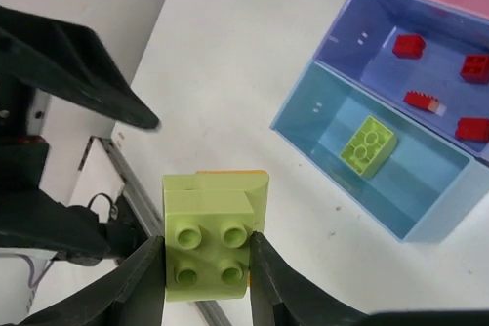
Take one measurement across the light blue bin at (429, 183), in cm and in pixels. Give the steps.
Physical size ~ 17.6 cm
Edges: (285, 105), (465, 215)
Size in pixels = sqrt((465 - 285)**2 + (215 - 105)**2) = 211 px
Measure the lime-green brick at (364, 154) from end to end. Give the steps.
Physical size ~ 4.7 cm
Edges: (353, 169), (385, 127)
Size in pixels = sqrt((385 - 353)**2 + (169 - 127)**2) = 53 px
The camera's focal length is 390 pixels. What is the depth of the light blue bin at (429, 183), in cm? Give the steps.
Depth = focal length * physical size / size in pixels = 390 * 17.6 / 211 = 32.5 cm
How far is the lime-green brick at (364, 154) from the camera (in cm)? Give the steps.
Depth = focal length * physical size / size in pixels = 390 * 4.7 / 53 = 34.6 cm
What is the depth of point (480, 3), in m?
0.311
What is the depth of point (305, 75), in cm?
34.9
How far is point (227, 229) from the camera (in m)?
0.134
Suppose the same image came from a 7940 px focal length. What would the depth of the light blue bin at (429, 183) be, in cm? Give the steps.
Depth = focal length * physical size / size in pixels = 7940 * 17.6 / 211 = 662.3 cm
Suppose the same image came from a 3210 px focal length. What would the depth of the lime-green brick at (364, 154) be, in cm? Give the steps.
Depth = focal length * physical size / size in pixels = 3210 * 4.7 / 53 = 284.7 cm
